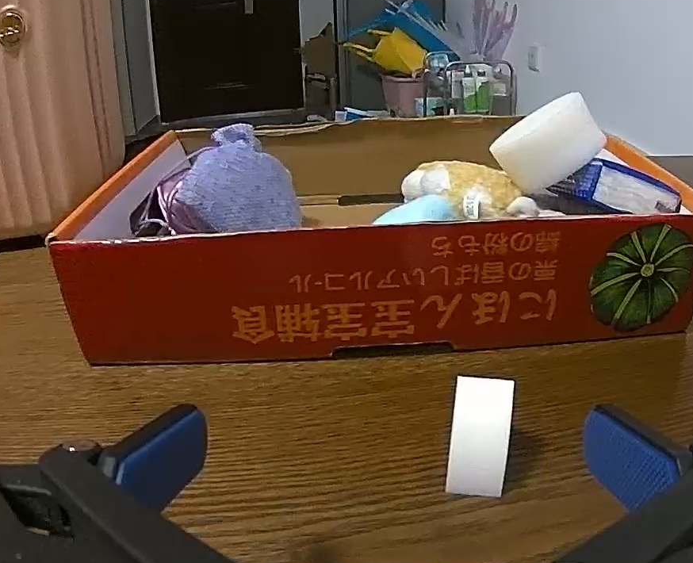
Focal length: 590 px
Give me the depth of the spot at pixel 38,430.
About 9.7 in.
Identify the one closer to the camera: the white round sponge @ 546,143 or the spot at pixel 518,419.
The spot at pixel 518,419 is closer.
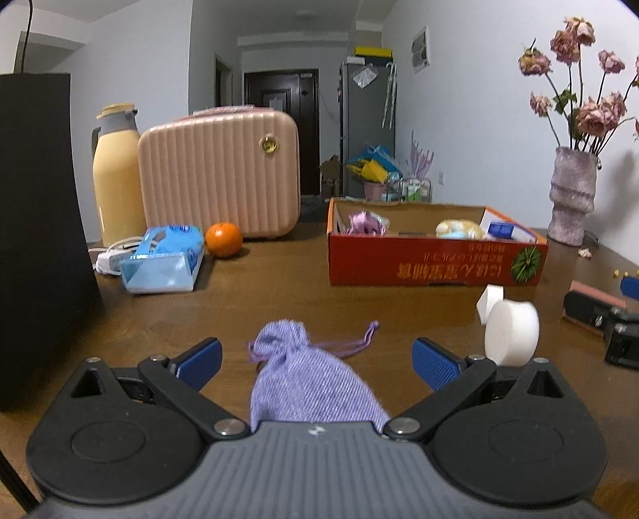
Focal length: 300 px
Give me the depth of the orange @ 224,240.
About 18.1 in.
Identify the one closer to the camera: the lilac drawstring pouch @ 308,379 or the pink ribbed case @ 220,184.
The lilac drawstring pouch is closer.
